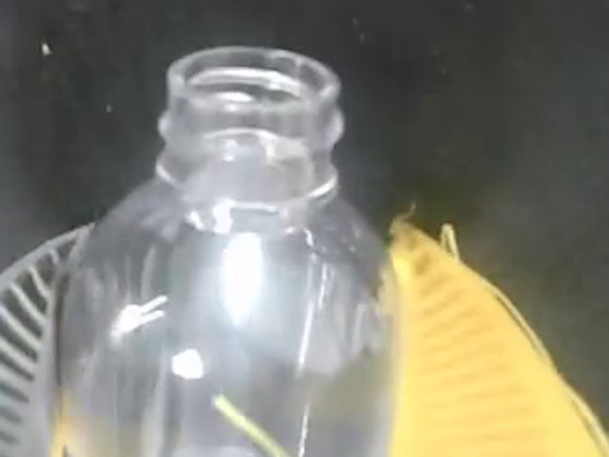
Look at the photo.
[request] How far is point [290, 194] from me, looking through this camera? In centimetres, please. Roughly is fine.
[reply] approx. 10 cm
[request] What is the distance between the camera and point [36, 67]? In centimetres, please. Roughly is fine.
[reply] approx. 11 cm
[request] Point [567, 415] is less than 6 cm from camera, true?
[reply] no
